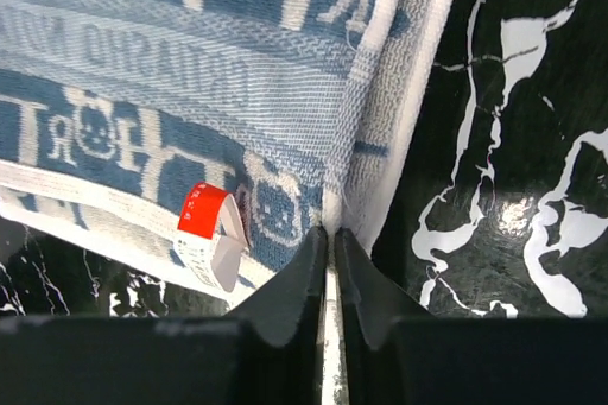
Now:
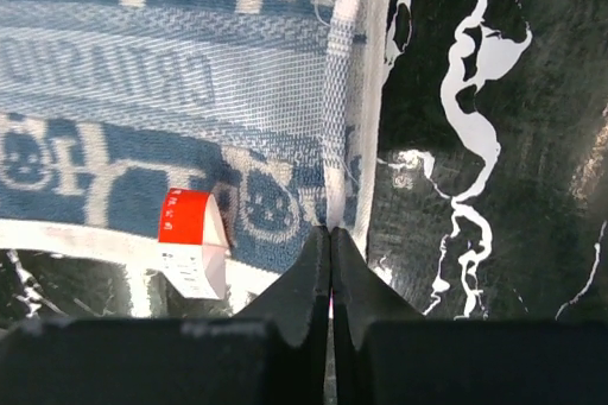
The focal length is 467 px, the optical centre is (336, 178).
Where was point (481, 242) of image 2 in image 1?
hidden
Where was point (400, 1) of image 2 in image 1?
[484, 173]
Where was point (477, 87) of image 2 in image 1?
[561, 252]
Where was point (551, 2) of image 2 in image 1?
out of view
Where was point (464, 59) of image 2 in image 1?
[548, 228]
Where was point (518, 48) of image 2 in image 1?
[603, 222]
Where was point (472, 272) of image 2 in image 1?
out of view
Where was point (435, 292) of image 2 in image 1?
out of view
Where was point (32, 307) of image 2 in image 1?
hidden
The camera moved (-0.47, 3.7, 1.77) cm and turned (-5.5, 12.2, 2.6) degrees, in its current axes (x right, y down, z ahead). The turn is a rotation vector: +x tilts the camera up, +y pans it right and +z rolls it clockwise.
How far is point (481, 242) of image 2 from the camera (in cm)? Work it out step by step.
In image 1: hidden, so can't triangulate
Depth by eye ≈ 18.3 cm
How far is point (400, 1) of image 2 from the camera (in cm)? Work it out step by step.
In image 1: (484, 173)
Lens distortion: small
Corrected for the turn = (484, 173) rotated by (5.5, -12.2, -2.6) degrees = (379, 125)
Disparity in y = 125 − 1 = 124 px
Pixels from centre = 125 − 178 = -53 px
Depth = (focal length × move down − pixels from centre × move ahead) ÷ disparity = (467 × 3.7 − (-53) × 1.77) ÷ 124 = (1727.9 − (-93.81)) ÷ 124 = 1821.71 ÷ 124 = 14.7 cm
